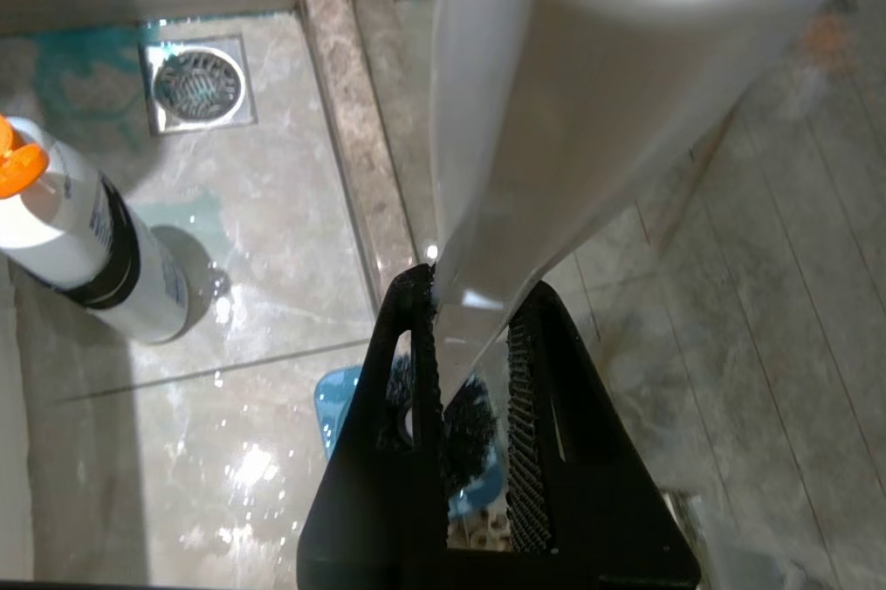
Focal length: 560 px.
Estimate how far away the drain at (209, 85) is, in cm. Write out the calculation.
Real size ~ 8.7 cm
Opposite edges: (153, 85), (243, 85)
Size in pixels = 243 - 153 = 90 px
Distance = focal length * real size / size in pixels = 560 * 8.7 / 90 = 54.1 cm
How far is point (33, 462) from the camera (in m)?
0.46
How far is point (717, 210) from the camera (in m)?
0.61
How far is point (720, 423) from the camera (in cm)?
54.2
